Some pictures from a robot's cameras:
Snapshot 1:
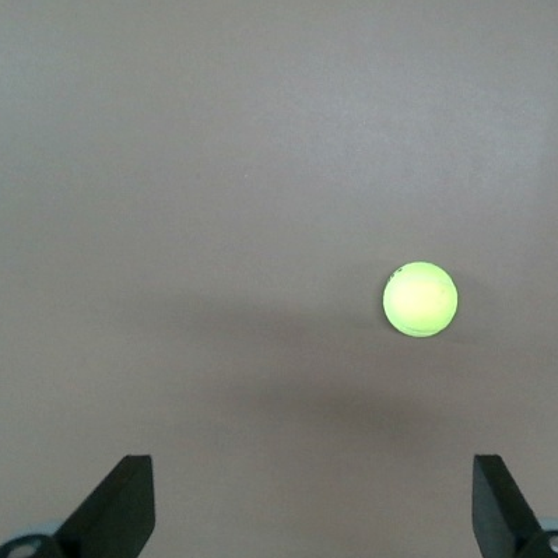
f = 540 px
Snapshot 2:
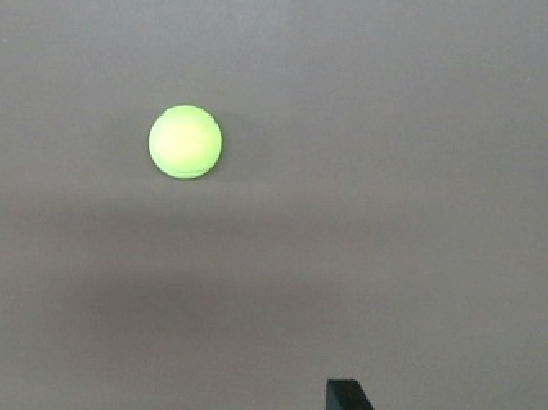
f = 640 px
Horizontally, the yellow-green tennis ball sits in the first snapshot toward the right.
